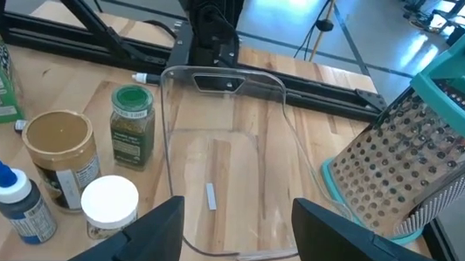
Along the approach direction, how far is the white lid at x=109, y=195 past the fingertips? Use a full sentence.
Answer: Projected onto the approach axis, the distance from the fingertips to the white lid at x=109, y=195 comes to 4.4 inches.
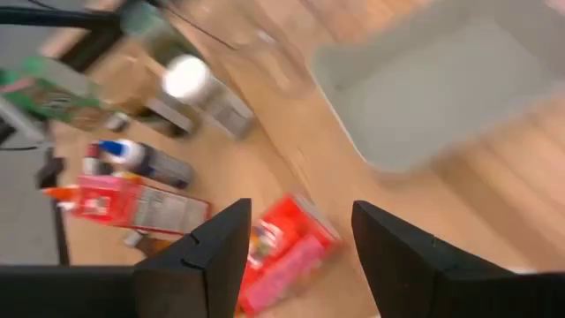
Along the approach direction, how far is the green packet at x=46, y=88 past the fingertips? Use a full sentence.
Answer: Projected onto the approach axis, the distance from the fingertips to the green packet at x=46, y=88 comes to 11.6 inches.
